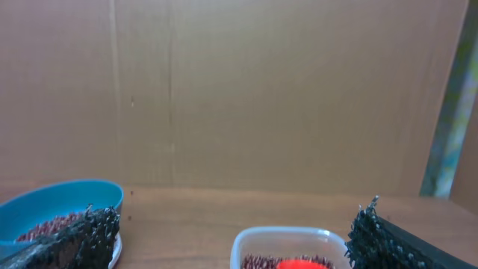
Is the bowl at (51,203) less than 70 centimetres from the gripper's fingertips? Answer yes or no. Yes
Is the separation between the tub at (287,243) and the tool tip below 10 centimetres? Answer yes or no. No
